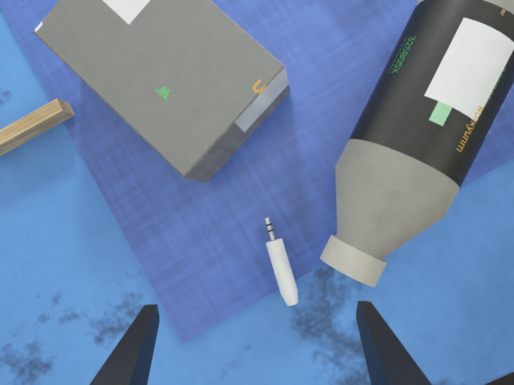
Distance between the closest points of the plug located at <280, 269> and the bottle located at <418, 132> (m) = 0.024
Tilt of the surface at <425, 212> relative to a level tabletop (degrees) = 45
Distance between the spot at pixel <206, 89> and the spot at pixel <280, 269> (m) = 0.104
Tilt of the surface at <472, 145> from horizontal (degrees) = 48
